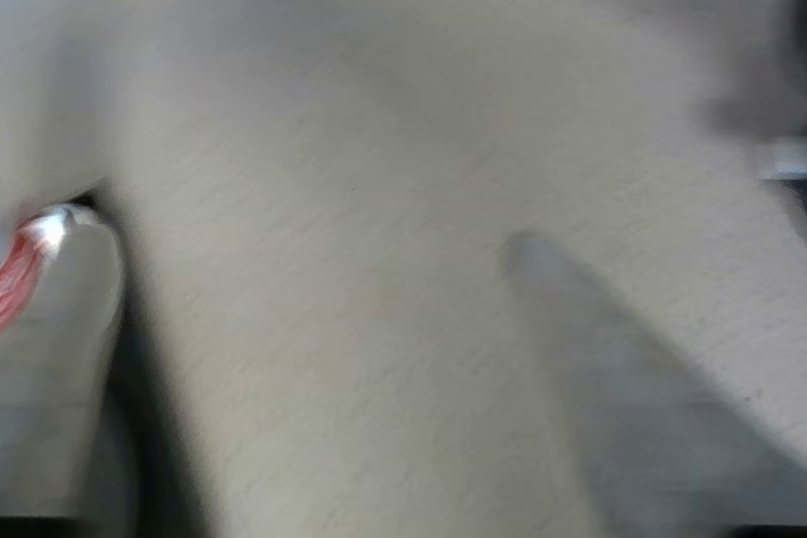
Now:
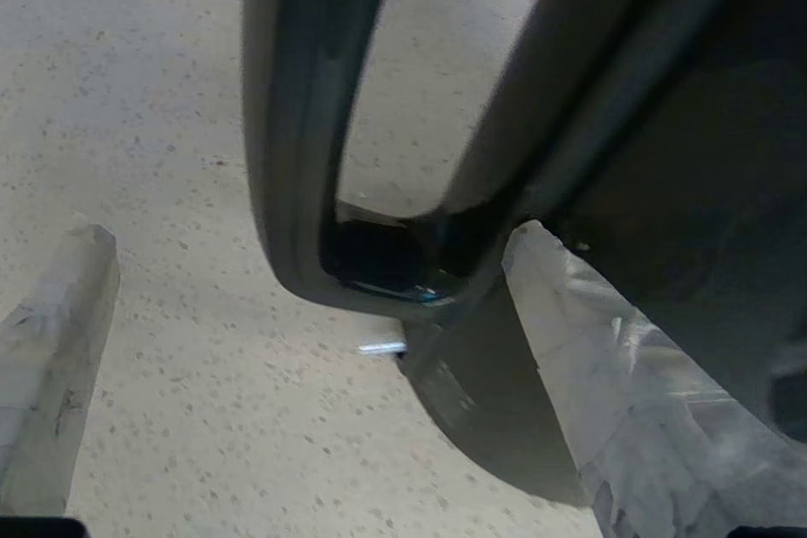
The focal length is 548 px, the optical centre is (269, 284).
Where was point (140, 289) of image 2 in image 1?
[593, 110]
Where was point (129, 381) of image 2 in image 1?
[583, 171]
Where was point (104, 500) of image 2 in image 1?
[560, 243]
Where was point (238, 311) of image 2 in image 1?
[680, 137]
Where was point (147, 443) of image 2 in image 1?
[596, 214]
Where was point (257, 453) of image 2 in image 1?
[689, 236]
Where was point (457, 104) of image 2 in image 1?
out of view
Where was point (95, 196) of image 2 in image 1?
[556, 39]
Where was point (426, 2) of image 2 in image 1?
out of view
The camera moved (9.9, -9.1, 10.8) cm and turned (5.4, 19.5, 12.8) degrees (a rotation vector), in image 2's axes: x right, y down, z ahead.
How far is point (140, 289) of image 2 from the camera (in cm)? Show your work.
Same point in image 1: (593, 110)
Lens distortion: small
Corrected for the turn = (593, 110) rotated by (-5.4, -19.5, -12.8) degrees = (340, 143)
Shift in x = 340 - 140 = 200 px
Pixels from centre = 340 - 269 = 71 px
Depth = (focal length · move right - pixels from centre · move ahead) / shift = (548 · 9.9 - 71 · 10.8) / 200 = (5425.2 - 766.8) / 200 = 4658.4 / 200 = 23.3 cm
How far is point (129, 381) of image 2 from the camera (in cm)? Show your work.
Same point in image 1: (583, 171)
Lens distortion: small
Corrected for the turn = (583, 171) rotated by (-5.4, -19.5, -12.8) degrees = (345, 195)
Shift in x = 345 - 129 = 216 px
Pixels from centre = 345 - 269 = 76 px
Depth = (focal length · move right - pixels from centre · move ahead) / shift = (548 · 9.9 - 76 · 10.8) / 216 = (5425.2 - 820.8) / 216 = 4604.4 / 216 = 21.3 cm
